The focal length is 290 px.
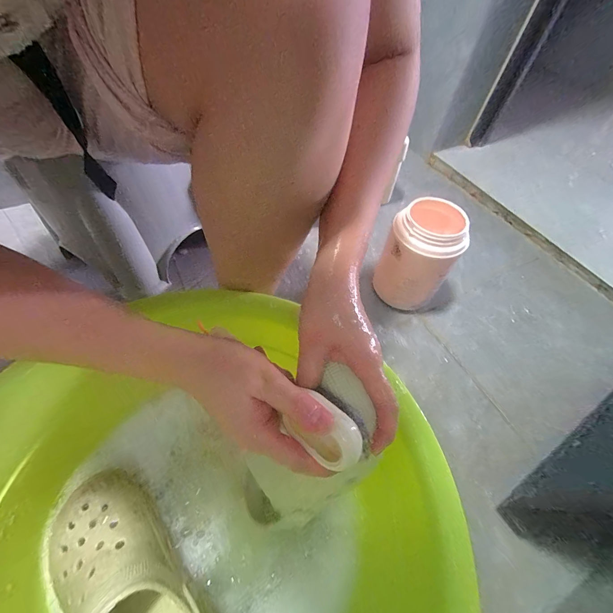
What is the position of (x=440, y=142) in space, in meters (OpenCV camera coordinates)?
(0.394, -0.480, 0.836)

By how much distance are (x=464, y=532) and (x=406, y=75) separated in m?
0.392

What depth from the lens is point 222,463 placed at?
39.2 centimetres

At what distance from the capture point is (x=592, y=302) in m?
0.598

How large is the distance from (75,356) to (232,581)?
0.305m

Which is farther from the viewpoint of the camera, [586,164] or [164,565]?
[586,164]

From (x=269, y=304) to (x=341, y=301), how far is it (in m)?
0.133

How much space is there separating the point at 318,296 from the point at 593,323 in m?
0.637

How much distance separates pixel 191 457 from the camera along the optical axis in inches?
15.36

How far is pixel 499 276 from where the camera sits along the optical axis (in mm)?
638

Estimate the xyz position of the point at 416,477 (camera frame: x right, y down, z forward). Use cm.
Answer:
(10.5, 16.4, 27.3)

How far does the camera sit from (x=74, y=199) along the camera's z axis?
0.442 meters

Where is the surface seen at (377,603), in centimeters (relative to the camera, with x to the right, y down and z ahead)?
(7.1, 29.7, 28.5)

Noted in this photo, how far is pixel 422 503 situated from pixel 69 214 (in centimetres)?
63.0

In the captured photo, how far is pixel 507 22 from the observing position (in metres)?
0.606

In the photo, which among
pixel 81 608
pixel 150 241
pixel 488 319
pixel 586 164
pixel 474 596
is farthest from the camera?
pixel 586 164

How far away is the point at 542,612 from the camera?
0.334m

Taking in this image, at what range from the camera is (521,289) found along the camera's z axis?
61.6 cm

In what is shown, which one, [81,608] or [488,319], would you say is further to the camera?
[488,319]

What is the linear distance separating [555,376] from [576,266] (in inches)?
11.84

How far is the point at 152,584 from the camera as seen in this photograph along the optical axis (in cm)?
26.9

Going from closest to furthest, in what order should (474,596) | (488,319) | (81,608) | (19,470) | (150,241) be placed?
(474,596) → (81,608) → (19,470) → (150,241) → (488,319)

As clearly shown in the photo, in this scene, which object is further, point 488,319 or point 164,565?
point 488,319
